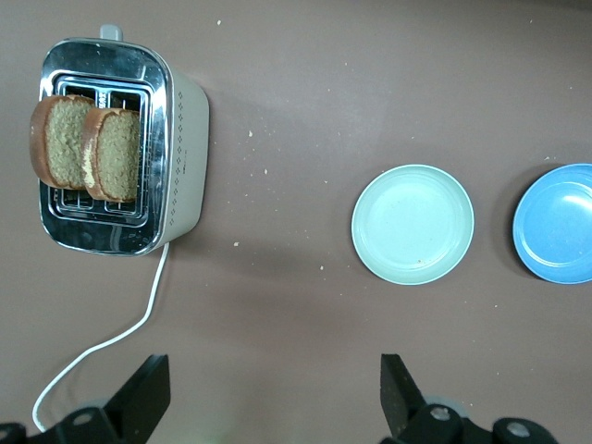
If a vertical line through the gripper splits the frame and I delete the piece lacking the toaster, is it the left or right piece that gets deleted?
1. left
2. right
2.
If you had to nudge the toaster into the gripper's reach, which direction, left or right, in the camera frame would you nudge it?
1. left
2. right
2.
